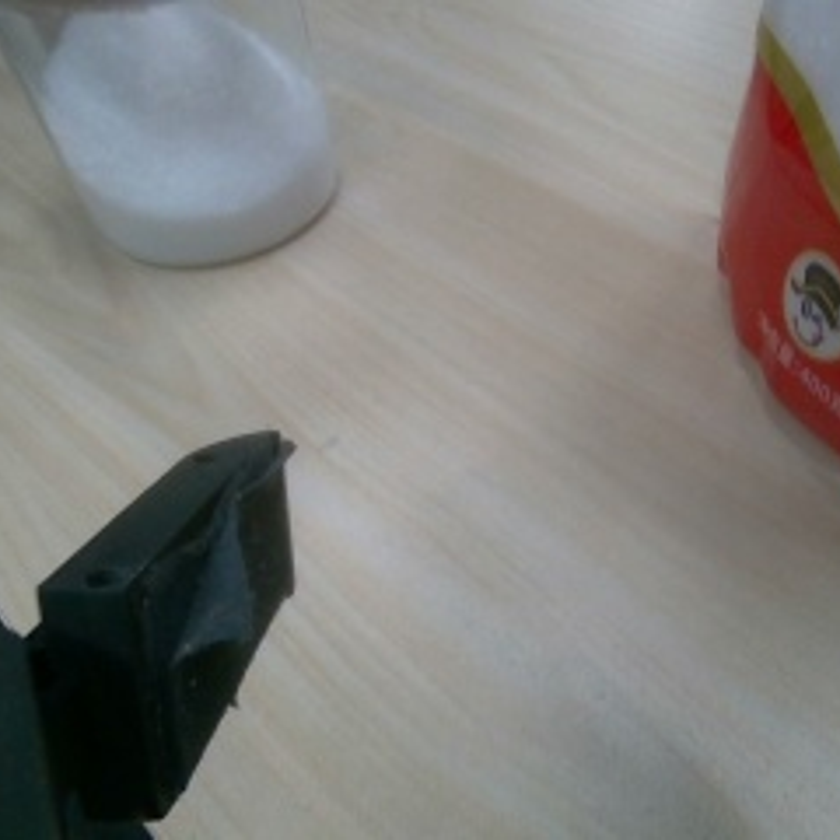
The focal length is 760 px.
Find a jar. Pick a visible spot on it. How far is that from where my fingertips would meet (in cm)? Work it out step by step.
Where the fingertips would meet: pixel (565, 478), depth ≈ 11.2 cm
Jar: pixel (169, 85), depth ≈ 18.7 cm
Ahead = object depth - fingertip depth = 18.7 - 11.2 = 7.5 cm
Right of the fingertips ≈ -9.2 cm
Down from the fingertips ≈ -9.2 cm
Total distance = sqrt(ahead^2 + right^2 + down^2) = sqrt(7.5^2 + (-9.2)^2 + (-9.2)^2) = 15.0 cm
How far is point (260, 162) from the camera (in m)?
0.21
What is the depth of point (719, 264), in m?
0.20
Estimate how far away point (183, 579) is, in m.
0.07
